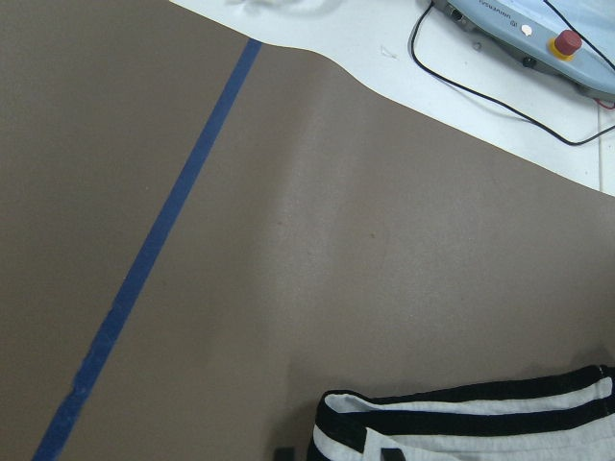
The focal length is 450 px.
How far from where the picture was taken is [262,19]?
1.585ft

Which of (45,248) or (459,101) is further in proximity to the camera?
(459,101)

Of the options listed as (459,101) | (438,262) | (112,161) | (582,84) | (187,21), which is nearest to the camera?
(112,161)

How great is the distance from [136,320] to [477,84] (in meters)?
0.474

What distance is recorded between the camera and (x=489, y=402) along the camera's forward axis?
0.268m

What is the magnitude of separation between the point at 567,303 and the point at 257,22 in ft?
1.311

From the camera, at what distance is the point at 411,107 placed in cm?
49.1

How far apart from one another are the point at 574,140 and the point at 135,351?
546 millimetres

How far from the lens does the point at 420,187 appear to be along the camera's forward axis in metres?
0.317

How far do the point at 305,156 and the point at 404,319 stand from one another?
0.124 meters

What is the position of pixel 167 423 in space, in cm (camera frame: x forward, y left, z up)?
(21.9, 6.9, -9.3)

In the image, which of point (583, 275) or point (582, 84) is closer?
point (583, 275)

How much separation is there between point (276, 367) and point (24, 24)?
266mm

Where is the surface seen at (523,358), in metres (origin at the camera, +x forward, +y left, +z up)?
(0.287, -0.139, -0.081)

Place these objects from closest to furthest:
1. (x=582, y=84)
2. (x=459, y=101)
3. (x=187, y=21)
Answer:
(x=187, y=21) < (x=459, y=101) < (x=582, y=84)

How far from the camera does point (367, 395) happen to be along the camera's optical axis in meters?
0.251

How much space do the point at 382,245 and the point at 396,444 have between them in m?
0.118

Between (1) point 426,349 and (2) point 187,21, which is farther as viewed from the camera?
(2) point 187,21

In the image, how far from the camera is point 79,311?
0.228 meters

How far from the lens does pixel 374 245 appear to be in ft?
0.949

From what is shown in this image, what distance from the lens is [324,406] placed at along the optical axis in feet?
0.755

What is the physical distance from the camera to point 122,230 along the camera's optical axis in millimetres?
249

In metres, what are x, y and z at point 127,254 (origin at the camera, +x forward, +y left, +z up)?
(0.245, 0.099, -0.011)
